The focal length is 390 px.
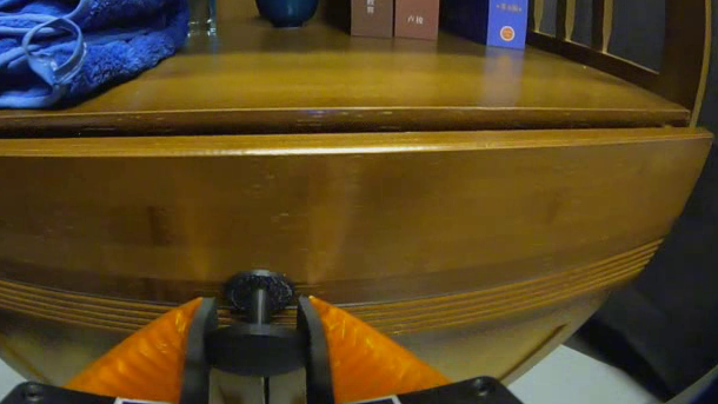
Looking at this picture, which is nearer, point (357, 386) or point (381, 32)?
point (357, 386)

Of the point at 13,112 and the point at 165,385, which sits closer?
the point at 165,385

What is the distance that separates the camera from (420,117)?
139 millimetres

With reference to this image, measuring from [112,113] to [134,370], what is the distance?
10.0cm

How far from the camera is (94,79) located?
12.3 cm

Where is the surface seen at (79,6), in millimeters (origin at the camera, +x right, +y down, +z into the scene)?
(-115, -94, 111)

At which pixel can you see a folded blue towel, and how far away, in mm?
[27,42], 99 mm

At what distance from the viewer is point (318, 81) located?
6.31 inches

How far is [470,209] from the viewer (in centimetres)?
14.2

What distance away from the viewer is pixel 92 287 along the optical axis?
5.36 inches

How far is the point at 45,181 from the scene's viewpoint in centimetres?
10.4

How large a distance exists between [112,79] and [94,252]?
0.089 m

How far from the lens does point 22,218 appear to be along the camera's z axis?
110 mm

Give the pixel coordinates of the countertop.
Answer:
(345, 84)

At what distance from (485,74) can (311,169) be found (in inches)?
5.06

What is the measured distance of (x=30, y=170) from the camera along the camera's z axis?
10.0 centimetres

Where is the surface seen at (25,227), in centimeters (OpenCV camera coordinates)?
(-13.1, 1.9, 11.3)

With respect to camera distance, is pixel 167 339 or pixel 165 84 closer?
pixel 167 339

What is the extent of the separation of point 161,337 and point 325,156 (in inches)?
3.29
